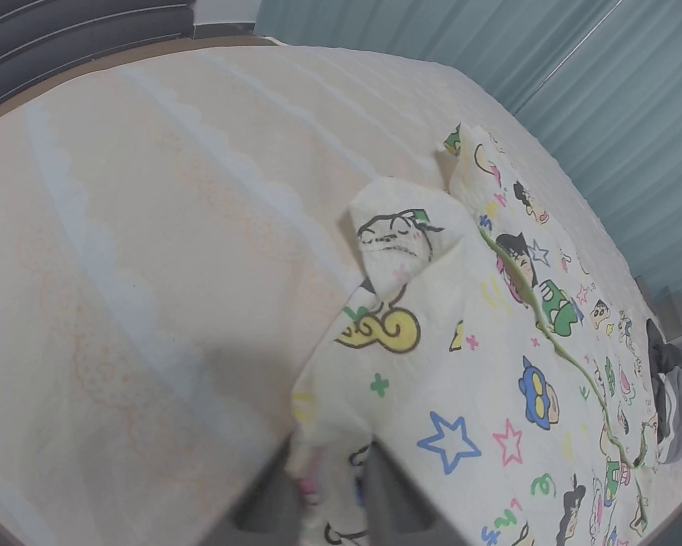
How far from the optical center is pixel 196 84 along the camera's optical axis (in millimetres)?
151

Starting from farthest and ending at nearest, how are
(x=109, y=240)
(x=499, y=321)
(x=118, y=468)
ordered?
(x=499, y=321) > (x=109, y=240) > (x=118, y=468)

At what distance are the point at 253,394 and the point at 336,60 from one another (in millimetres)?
393

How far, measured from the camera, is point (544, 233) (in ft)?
0.715

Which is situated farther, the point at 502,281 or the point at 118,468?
the point at 502,281

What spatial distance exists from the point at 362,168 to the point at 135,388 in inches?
6.50

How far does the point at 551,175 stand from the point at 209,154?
0.836 meters

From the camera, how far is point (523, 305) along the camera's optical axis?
15.3 cm

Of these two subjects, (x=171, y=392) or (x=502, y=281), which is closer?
(x=171, y=392)

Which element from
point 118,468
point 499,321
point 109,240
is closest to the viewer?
point 118,468

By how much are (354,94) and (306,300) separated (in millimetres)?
243

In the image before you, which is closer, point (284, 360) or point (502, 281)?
point (284, 360)

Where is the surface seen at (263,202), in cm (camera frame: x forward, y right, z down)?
(11.6, -3.5, -3.3)

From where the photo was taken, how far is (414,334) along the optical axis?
93 millimetres

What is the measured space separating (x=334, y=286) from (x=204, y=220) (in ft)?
0.197

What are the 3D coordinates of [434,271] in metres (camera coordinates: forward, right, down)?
(0.106, 0.039, -0.001)

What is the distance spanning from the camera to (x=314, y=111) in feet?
0.607

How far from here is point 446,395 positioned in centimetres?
9.7

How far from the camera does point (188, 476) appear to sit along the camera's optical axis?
5.4 cm

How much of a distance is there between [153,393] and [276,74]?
257mm

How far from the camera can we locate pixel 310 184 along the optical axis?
0.445 feet

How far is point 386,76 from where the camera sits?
13.44 inches

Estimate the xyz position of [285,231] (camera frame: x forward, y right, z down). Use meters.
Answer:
(0.112, -0.024, -0.018)
